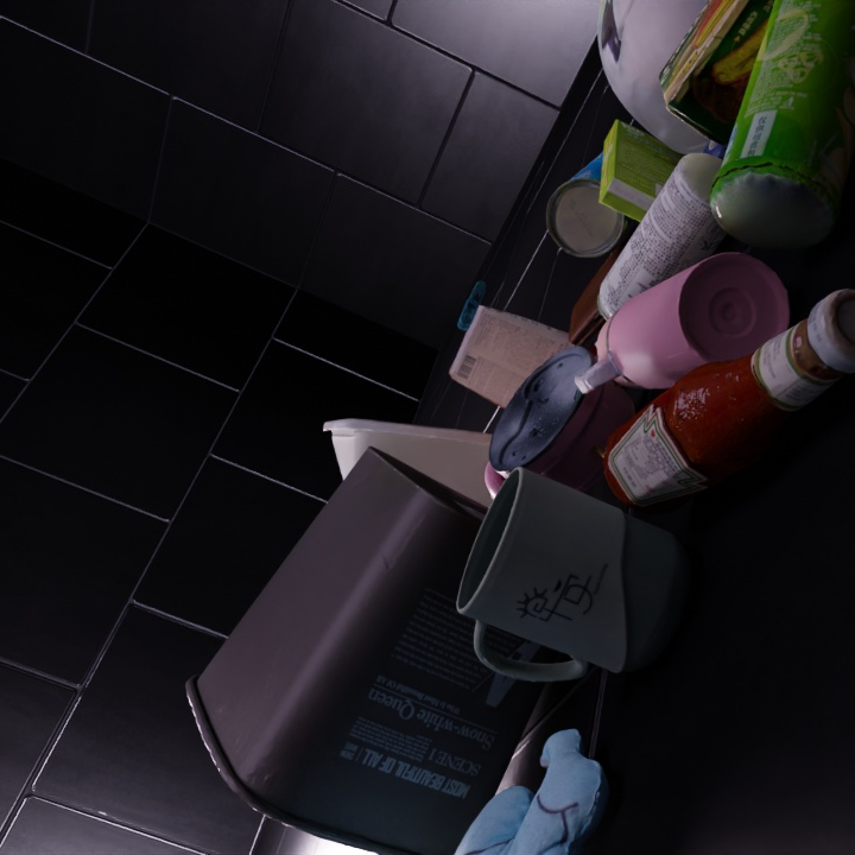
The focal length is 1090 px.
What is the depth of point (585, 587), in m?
0.55
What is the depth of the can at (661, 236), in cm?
81.9
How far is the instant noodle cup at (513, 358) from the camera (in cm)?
106.9
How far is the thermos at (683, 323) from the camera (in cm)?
68.0
